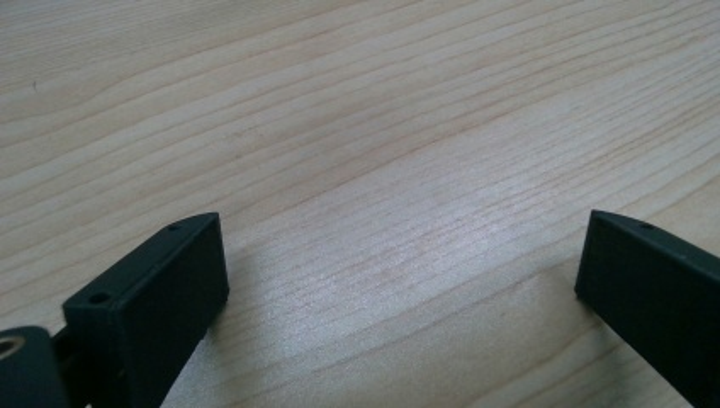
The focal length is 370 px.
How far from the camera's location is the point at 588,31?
0.511 feet

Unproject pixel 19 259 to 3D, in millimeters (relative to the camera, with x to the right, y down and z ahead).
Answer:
(-105, 17, 113)

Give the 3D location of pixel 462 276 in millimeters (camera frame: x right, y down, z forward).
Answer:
(31, 21, 110)

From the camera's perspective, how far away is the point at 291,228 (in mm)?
117

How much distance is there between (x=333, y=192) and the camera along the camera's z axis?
12.2cm

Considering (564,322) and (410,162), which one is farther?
(410,162)

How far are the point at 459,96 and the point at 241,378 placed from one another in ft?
0.39

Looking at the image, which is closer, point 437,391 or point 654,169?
point 437,391

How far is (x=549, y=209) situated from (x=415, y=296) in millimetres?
53

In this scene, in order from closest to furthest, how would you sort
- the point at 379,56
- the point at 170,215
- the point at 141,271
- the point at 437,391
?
the point at 141,271 < the point at 437,391 < the point at 170,215 < the point at 379,56

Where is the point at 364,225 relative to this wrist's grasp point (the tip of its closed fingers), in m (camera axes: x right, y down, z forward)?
(-0.008, -0.001, 0.004)

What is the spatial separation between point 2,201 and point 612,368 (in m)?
0.19

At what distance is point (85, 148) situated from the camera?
0.429ft

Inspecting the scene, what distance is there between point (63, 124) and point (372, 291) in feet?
0.42

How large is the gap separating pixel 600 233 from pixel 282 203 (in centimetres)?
8.8

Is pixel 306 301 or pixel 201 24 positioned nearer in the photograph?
pixel 306 301

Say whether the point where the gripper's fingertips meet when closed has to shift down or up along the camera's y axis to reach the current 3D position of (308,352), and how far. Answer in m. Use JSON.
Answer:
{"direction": "down", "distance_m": 0.033}

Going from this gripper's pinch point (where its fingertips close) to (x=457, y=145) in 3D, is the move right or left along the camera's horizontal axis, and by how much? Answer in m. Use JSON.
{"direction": "right", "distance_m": 0.025}

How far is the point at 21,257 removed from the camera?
0.371 feet

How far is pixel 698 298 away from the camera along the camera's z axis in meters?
0.06

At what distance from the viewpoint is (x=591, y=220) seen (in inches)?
3.28

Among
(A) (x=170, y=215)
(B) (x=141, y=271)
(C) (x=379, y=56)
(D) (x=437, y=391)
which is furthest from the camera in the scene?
(C) (x=379, y=56)

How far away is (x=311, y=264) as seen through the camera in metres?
0.11

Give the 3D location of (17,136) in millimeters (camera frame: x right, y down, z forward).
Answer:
(-124, -25, 133)

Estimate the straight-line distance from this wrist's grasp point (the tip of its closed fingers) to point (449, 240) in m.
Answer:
0.02

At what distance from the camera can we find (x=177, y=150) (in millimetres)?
130
